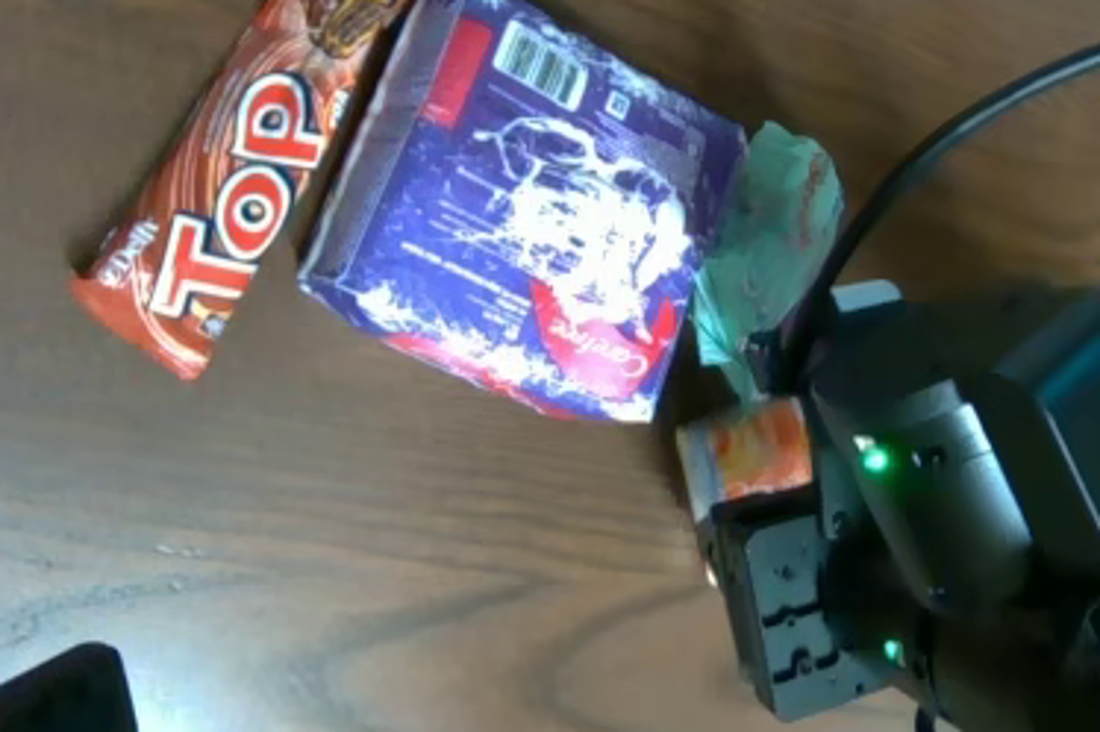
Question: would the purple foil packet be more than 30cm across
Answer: no

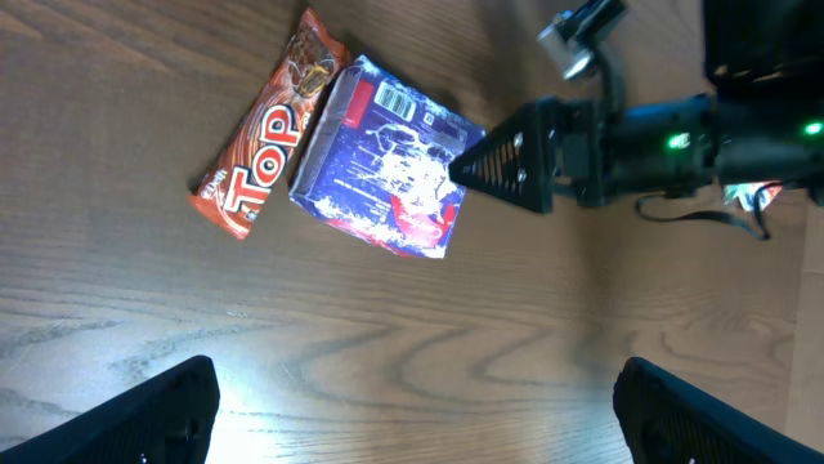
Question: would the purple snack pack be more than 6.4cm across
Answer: yes

